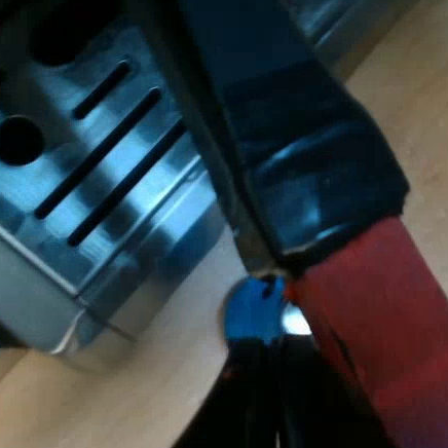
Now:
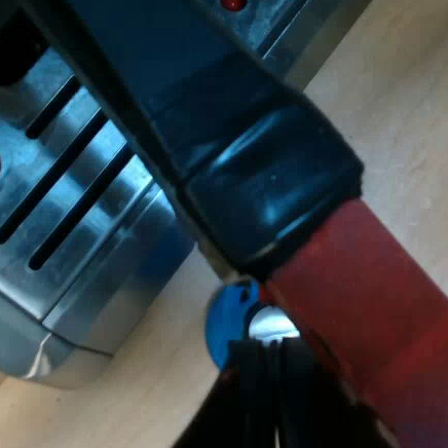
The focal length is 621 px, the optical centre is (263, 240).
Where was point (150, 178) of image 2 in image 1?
[189, 168]
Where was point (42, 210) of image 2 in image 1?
[82, 190]
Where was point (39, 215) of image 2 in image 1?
[79, 195]
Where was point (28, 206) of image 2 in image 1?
[68, 185]
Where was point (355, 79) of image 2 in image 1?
[375, 92]
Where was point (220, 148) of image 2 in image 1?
moved
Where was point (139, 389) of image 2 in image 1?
[153, 378]
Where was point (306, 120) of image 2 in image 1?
moved
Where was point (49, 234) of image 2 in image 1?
[89, 213]
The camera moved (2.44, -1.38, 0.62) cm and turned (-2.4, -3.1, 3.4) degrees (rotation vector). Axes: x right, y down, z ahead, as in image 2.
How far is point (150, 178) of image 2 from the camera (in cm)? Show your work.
Same point in image 1: (189, 168)
Lens distortion: small
Without the rotation = (189, 168) rotated by (2.4, 3.1, -3.4) degrees = (218, 145)
Disparity in x = 218 − 150 = 68 px
Pixels from centre = 218 − 263 = -45 px
Depth = (focal length × move right − pixels from centre × move ahead) / disparity = (621 × 2.44 − (-45) × 0.62) / 68 = (1515.24 − (-27.9)) / 68 = 1543.14 / 68 = 22.7 cm
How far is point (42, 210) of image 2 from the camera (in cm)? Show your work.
Same point in image 1: (82, 190)
Lens distortion: small
Without the rotation = (82, 190) rotated by (2.4, 3.1, -3.4) degrees = (114, 174)
Disparity in x = 114 − 42 = 72 px
Pixels from centre = 114 − 263 = -149 px
Depth = (focal length × move right − pixels from centre × move ahead) / disparity = (621 × 2.44 − (-149) × 0.62) / 72 = (1515.24 − (-92.38)) / 72 = 1607.62 / 72 = 22.3 cm
